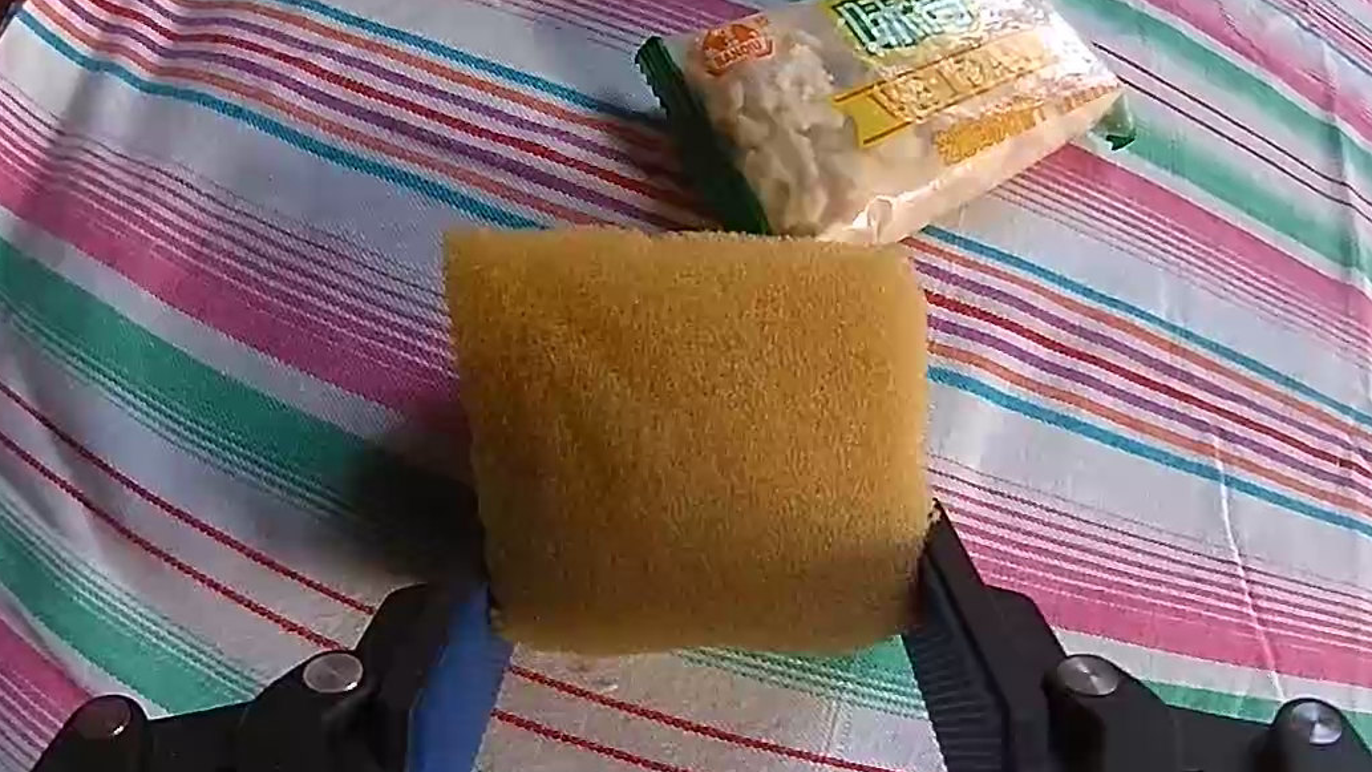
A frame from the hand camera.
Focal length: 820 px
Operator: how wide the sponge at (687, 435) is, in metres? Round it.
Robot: 0.06 m
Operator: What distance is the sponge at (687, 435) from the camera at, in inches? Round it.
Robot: 4 in
